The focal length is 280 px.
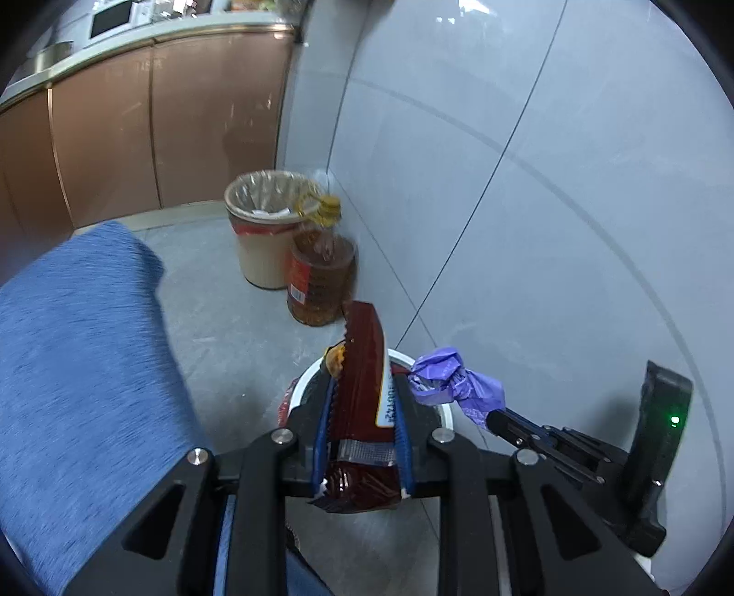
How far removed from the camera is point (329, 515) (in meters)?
0.465

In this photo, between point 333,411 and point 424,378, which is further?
point 424,378

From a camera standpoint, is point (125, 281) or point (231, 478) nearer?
point (231, 478)

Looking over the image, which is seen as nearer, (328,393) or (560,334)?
(328,393)

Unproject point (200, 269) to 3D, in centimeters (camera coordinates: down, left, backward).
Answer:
(-12.7, 53.3, -80.4)

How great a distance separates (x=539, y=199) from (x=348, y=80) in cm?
65.9

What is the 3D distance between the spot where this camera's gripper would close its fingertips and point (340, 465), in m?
0.045

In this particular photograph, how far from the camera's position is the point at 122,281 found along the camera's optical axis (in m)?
0.185

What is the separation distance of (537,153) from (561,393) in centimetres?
25.6

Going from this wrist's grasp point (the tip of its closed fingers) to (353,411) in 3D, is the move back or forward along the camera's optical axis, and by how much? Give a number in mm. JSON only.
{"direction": "back", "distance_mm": 26}

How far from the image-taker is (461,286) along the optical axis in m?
0.372

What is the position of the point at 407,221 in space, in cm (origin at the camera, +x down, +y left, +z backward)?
(-15.2, -7.5, -47.1)

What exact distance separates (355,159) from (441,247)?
375 millimetres

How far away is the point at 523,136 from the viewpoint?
228 mm

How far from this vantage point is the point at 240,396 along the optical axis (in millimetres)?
598

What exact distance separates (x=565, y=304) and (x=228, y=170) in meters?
1.043

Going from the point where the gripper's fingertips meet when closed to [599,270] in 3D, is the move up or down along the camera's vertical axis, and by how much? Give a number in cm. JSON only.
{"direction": "up", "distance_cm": 6.9}

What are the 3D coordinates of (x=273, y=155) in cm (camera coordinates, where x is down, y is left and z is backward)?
(-55.4, 32.5, -87.1)

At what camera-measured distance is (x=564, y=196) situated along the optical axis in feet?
0.679

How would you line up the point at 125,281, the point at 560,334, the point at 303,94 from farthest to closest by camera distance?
the point at 303,94 → the point at 560,334 → the point at 125,281

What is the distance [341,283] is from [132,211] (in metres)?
0.890

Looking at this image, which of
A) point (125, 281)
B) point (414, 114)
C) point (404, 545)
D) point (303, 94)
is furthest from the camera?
point (303, 94)

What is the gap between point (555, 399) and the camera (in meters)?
0.246

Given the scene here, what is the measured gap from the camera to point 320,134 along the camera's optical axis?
2.324ft

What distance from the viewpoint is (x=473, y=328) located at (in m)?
0.362

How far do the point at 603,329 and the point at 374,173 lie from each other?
51.1cm

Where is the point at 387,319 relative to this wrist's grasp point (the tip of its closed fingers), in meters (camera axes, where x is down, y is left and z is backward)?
(-0.013, -0.051, -0.462)
